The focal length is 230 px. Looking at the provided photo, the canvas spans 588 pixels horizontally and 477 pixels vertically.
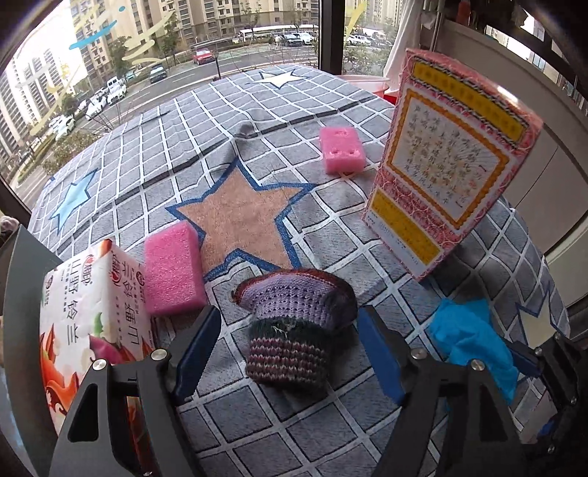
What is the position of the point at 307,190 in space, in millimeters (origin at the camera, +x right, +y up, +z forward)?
(17, 57, 207)

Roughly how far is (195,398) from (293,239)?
0.14m

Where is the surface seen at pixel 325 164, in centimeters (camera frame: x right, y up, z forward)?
(3.7, 8.6, 21.2)

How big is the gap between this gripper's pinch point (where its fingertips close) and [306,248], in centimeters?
6.2

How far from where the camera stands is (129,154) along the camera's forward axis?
27.6cm

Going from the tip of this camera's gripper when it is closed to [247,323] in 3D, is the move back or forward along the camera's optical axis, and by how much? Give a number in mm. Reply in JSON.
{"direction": "forward", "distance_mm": 21}

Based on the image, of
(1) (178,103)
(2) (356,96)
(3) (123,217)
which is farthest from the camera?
(1) (178,103)

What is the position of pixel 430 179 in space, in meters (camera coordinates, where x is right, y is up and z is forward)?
(0.080, 0.041, 0.105)

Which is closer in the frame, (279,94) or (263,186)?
(263,186)

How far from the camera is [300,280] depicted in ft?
0.40

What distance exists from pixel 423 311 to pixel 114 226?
31.3 cm

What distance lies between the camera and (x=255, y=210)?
0.20 meters

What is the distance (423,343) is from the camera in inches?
5.29

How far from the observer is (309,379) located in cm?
10.7

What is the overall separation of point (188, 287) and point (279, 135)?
21.5 cm

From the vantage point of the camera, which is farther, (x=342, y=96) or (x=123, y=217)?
(x=342, y=96)

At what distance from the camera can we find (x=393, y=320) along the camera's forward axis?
0.14 meters

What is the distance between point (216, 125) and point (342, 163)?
20.0 cm

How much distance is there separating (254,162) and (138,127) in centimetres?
30.3

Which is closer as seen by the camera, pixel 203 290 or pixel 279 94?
pixel 203 290

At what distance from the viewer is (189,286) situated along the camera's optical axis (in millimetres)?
144

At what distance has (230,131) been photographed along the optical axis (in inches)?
9.96

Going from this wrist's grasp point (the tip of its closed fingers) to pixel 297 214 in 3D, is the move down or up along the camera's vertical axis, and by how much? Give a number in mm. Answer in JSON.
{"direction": "up", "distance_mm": 66}

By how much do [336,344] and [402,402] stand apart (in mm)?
85

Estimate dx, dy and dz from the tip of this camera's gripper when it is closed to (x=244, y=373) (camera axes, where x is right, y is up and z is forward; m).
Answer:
(-0.029, -0.046, 0.003)

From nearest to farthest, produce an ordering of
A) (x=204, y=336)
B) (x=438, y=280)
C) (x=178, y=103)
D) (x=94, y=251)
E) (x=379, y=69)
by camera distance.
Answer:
1. (x=204, y=336)
2. (x=94, y=251)
3. (x=438, y=280)
4. (x=178, y=103)
5. (x=379, y=69)

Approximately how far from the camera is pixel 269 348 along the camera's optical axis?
0.11 meters
